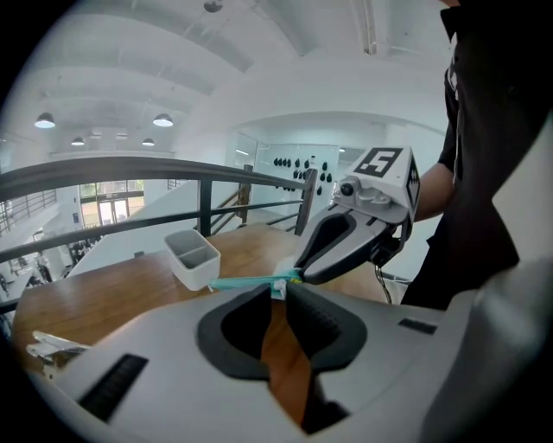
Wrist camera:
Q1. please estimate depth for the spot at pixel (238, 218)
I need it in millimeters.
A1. 2676 millimeters.

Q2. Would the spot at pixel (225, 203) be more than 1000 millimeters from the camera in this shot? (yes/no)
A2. Yes.

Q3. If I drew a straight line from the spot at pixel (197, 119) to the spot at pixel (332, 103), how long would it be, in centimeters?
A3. 413.4 centimeters.

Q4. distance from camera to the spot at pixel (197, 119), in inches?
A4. 126.3 inches.

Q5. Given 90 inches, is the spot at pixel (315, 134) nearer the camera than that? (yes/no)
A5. No.

